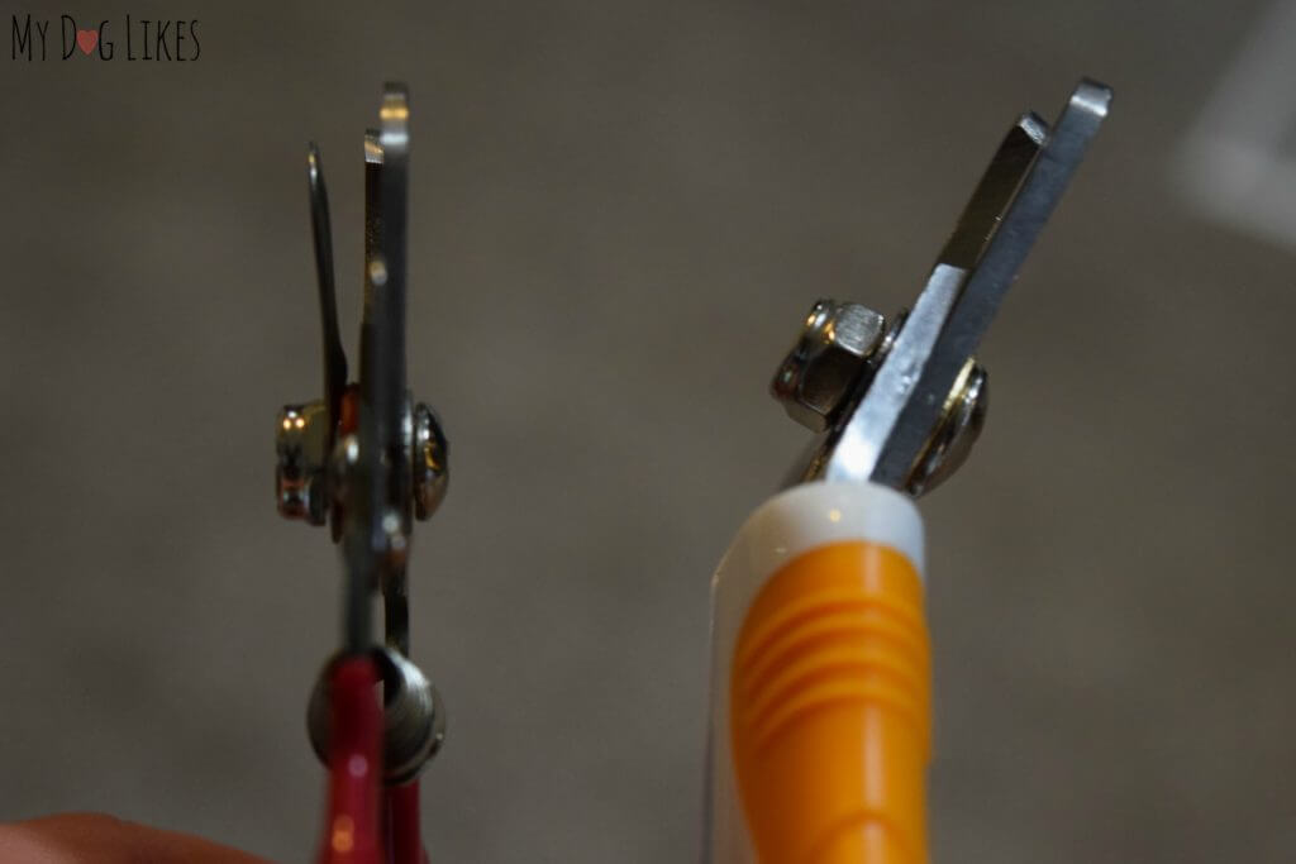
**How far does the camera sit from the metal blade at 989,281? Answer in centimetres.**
19.0 centimetres

